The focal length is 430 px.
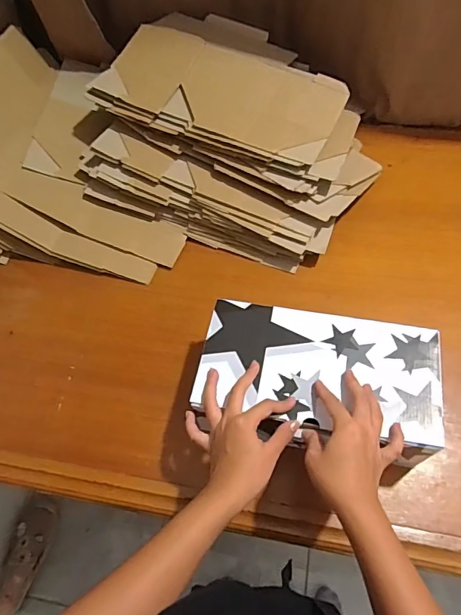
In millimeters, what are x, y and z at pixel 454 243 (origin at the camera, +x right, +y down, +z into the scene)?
(363, -104, 704)

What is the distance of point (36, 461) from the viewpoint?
58.2 centimetres

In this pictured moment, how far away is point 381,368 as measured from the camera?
512 mm

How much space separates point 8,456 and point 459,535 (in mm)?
573

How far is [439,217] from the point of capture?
0.735m

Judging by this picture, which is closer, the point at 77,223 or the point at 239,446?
the point at 239,446

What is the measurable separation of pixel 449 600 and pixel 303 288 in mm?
974

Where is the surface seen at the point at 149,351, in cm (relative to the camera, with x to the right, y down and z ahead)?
(-12.2, 6.6, 65.1)

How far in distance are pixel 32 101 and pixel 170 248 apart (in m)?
0.379

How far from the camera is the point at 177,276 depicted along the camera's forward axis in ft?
2.337

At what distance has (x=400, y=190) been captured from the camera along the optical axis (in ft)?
2.538

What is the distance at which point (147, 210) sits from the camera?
74.7cm

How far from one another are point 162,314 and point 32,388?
0.216 m

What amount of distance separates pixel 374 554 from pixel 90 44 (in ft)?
2.878

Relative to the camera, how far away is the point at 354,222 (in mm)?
745

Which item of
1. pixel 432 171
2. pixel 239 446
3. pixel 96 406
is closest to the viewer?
pixel 239 446

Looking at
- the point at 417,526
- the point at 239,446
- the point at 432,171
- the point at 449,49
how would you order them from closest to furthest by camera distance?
1. the point at 239,446
2. the point at 417,526
3. the point at 449,49
4. the point at 432,171

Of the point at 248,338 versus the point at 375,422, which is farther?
the point at 248,338

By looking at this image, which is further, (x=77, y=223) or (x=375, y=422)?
(x=77, y=223)

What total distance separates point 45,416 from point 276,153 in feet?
1.679

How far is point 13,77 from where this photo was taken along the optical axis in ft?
2.502

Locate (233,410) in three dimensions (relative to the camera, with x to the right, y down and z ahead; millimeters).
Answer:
(4, 112, 471)

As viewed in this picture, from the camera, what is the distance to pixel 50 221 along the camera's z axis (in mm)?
736
